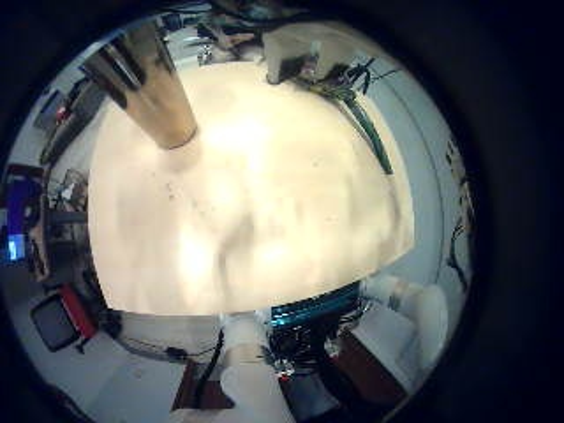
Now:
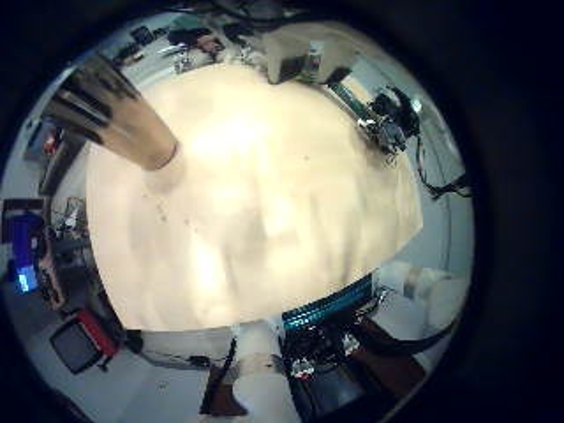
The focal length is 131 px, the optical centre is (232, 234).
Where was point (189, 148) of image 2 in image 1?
[205, 136]
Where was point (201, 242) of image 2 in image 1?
[203, 226]
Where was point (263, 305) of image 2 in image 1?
[254, 297]
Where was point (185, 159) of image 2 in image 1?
[202, 144]
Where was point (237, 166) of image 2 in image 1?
[249, 160]
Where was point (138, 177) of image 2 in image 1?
[150, 154]
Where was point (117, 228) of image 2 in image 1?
[118, 202]
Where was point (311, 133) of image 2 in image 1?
[321, 142]
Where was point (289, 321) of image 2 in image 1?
[277, 318]
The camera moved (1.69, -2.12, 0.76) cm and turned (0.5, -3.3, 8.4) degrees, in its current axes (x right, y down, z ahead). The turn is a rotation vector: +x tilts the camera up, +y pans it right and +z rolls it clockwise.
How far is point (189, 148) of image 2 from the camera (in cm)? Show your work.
In image 1: (205, 136)
Lens distortion: too large to triangulate
Depth: about 24.7 cm
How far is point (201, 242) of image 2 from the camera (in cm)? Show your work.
In image 1: (203, 226)
Lens distortion: small
With the camera's turn undone = (203, 226) rotated by (-0.5, 3.3, -8.4) degrees = (210, 231)
Parallax in y = 231 - 242 = -11 px
Pixels from centre = 231 - 234 = -3 px
Depth = (focal length * move down - pixels from centre * move ahead) / parallax = (131 * (-2.12) - (-3) * 0.76) / (-11) = (-277.72 - (-2.28)) / (-11) = -275.44 / (-11) = 25.0 cm
